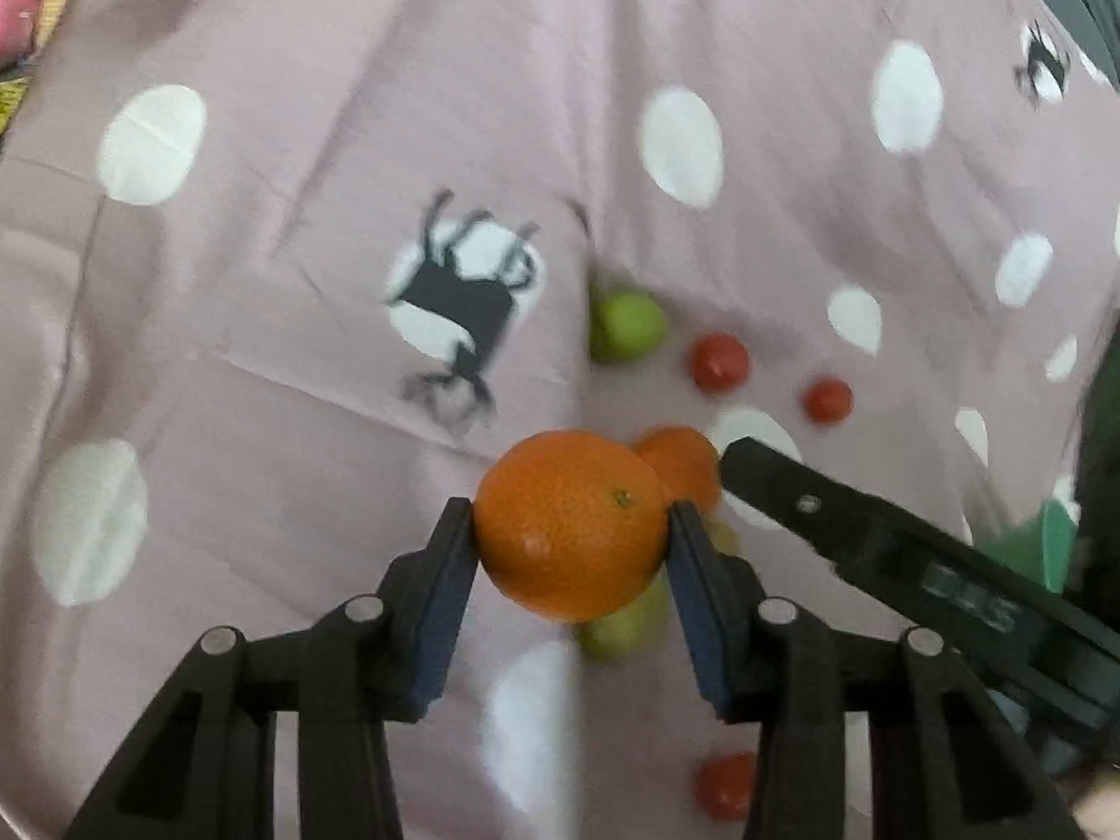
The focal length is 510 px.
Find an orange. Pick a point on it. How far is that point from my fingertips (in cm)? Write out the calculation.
Where the fingertips would meet: pixel (575, 518), depth ≈ 13.1 cm
Orange: pixel (572, 523), depth ≈ 9.7 cm
Forward = object depth - fingertip depth = 9.7 - 13.1 = -3.4 cm
Right of the fingertips ≈ -0.1 cm
Down from the fingertips ≈ -0.8 cm
Distance = √(forward² + right² + down²) = √((-3.4)² + (-0.1)² + (-0.8)²) = 3.5 cm
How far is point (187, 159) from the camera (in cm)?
17.8
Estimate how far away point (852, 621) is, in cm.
22.2
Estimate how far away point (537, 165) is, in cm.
23.2
